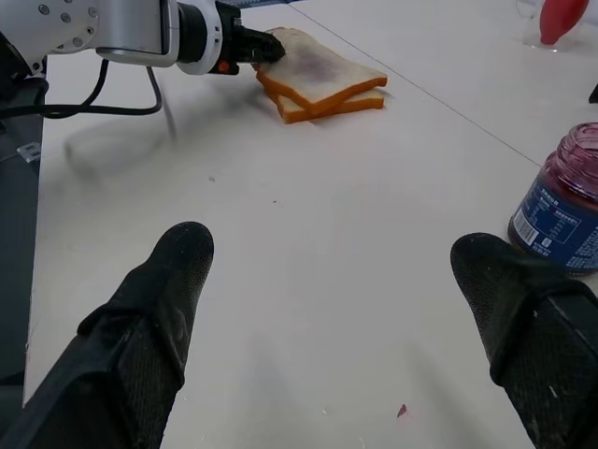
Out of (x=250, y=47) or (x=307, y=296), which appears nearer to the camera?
(x=307, y=296)

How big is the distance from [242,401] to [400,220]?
0.16 m

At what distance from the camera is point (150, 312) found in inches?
2.57

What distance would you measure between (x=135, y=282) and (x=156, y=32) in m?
0.29

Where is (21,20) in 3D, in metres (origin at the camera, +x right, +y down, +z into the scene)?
(-0.175, -0.132, 0.235)

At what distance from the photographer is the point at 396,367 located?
0.611ft

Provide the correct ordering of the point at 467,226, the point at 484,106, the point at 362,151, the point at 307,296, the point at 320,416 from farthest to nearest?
the point at 484,106 → the point at 362,151 → the point at 467,226 → the point at 307,296 → the point at 320,416

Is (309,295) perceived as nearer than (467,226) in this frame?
Yes

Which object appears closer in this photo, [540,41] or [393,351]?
[393,351]

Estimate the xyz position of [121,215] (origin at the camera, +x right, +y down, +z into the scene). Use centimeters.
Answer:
(-12.7, -0.6, 26.9)

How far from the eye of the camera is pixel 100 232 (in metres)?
0.26

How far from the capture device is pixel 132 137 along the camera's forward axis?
1.125 feet

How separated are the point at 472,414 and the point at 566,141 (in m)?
0.15

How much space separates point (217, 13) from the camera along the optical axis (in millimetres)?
327

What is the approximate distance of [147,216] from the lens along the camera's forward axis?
0.27 metres

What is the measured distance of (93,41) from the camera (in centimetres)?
27.2

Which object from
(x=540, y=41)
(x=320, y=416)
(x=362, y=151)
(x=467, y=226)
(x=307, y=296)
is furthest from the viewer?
(x=540, y=41)

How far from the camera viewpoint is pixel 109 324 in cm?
6.3

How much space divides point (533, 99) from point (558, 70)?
100 mm

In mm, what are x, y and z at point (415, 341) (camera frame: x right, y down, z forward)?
(65, 63, 195)

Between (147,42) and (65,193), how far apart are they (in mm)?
136

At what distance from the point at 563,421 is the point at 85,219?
28.8cm

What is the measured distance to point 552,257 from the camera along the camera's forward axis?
22.0 cm
